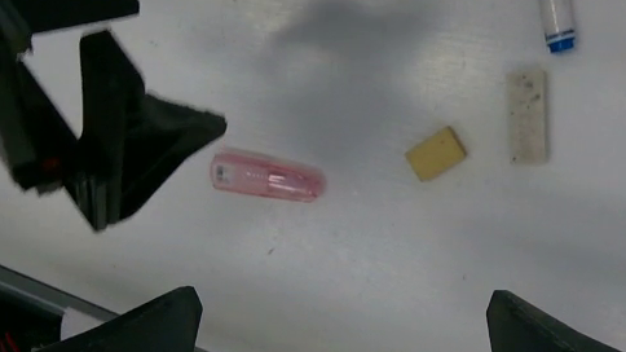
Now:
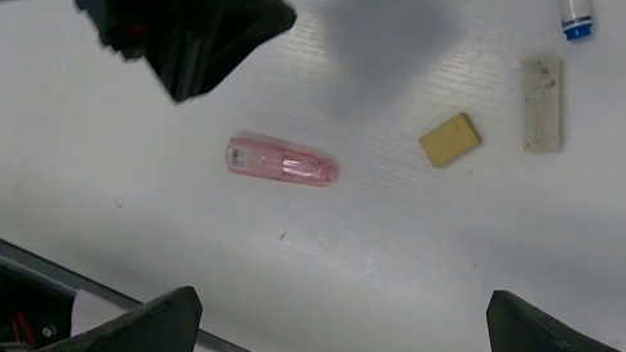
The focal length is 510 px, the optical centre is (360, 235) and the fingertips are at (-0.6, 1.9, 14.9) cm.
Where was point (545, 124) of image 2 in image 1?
[531, 137]
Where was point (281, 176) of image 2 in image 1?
[267, 192]
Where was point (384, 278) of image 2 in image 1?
[375, 291]
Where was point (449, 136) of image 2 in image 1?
[435, 150]
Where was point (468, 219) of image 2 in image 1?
[458, 230]
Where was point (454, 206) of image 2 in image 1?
[443, 218]
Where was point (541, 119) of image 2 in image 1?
[526, 133]
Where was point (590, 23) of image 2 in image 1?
[573, 37]
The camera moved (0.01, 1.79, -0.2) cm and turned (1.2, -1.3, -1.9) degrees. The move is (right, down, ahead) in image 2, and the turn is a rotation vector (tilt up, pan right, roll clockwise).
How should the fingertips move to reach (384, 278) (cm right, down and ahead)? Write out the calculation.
Match in image 1: (375, 291)
Lens distortion: small
With the camera's turn undone = (375, 291) rotated by (-1.2, 1.3, 1.9) degrees = (385, 303)
Shift in y = 303 - 278 = 25 px
Pixels from centre = 303 - 235 = 68 px
Depth = (focal length · move down - pixels from centre · move ahead) / shift = (510 · 1.79 - 68 · (-0.2)) / 25 = (912.9 - (-13.6)) / 25 = 926.5 / 25 = 37.1 cm
Right of the camera = (x - centre x) · depth / focal length = (384 - 360) · 37.1 / 510 = 1.7 cm
Down from the camera = (y - centre y) · depth / focal length = (278 - 235) · 37.1 / 510 = 3.1 cm
Offset = (right, down, depth) - fingertips = (1.7, 3.1, 37.1) - (-0.6, 1.9, 14.9) = (2.3, 1.2, 22.2) cm
Between the fingers? no
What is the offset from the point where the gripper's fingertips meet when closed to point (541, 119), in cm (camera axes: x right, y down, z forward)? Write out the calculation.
Match in image 1: (526, 133)
Lens distortion: small
With the camera's turn undone = (526, 133) rotated by (-1.2, 1.3, 1.9) degrees = (541, 149)
Shift in y = 149 - 119 = 30 px
Pixels from centre = 149 - 235 = -86 px
Depth = (focal length · move down - pixels from centre · move ahead) / shift = (510 · 1.79 - (-86) · (-0.2)) / 30 = (912.9 - 17.2) / 30 = 895.7 / 30 = 29.9 cm
Right of the camera = (x - centre x) · depth / focal length = (541 - 360) · 29.9 / 510 = 10.6 cm
Down from the camera = (y - centre y) · depth / focal length = (119 - 235) · 29.9 / 510 = -6.8 cm
Offset = (right, down, depth) - fingertips = (10.6, -6.8, 29.9) - (-0.6, 1.9, 14.9) = (11.2, -8.7, 15.0) cm
Between the fingers? no
